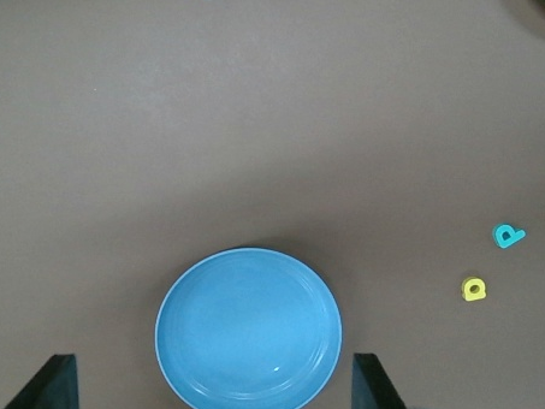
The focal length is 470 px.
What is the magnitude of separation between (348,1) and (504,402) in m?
0.492

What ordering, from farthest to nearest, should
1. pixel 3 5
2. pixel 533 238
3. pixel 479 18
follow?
pixel 533 238 → pixel 479 18 → pixel 3 5

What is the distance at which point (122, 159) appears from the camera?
475 millimetres

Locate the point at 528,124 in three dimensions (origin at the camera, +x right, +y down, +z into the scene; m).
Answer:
(0.277, -0.087, 0.516)

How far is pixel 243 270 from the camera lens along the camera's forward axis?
50.1 cm

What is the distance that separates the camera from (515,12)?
0.494 metres

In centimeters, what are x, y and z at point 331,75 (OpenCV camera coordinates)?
(6.1, -13.5, 48.4)

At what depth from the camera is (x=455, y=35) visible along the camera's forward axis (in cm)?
49.1

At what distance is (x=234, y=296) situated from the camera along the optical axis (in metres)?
0.507

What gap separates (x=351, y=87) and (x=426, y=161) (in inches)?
4.52

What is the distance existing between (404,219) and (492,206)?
0.100 metres

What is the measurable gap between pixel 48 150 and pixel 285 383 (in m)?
0.357

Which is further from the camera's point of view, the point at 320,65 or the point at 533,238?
the point at 533,238

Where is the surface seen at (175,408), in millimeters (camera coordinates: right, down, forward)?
(-111, 230, 527)

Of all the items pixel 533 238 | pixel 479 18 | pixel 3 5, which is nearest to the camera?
pixel 3 5

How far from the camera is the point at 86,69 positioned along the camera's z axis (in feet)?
1.494

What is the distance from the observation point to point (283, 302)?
513 mm

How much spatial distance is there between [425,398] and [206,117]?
1.340 feet

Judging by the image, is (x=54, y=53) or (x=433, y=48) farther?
(x=433, y=48)

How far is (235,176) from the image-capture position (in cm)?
49.1

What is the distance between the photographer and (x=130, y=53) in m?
0.458

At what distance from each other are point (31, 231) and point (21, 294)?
0.231ft
